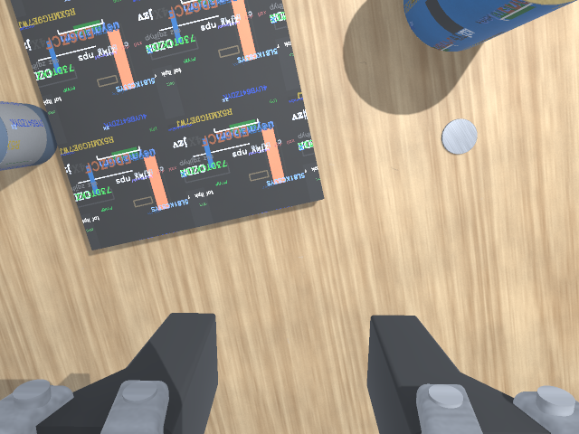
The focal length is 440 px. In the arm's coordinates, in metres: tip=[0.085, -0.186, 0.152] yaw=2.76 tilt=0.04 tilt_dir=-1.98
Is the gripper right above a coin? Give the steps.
Coin: pixel (459, 136)
Going straight down, the gripper lands at: (293, 198)
Error right in the image ≈ 0.112 m
Error up in the image ≈ 0.042 m
Image right, in the arm's axes = (cos(yaw), sin(yaw)) = (cos(2.76), sin(2.76)) = (-0.928, 0.372)
Image up, in the arm's axes = (-sin(yaw), cos(yaw)) = (-0.372, -0.928)
Move = error right · image right + error up · image up = 0.112 · (-0.928, 0.372) + 0.042 · (-0.372, -0.928) = (-0.120, 0.003) m
New position = tip + move = (0.085, -0.186) + (-0.120, 0.003) = (-0.035, -0.183) m
Length of the move = √((-0.120)² + 0.003²) = 0.120 m
Lined up (within 0.02 m)? 0.120 ≥ 0.02, so no
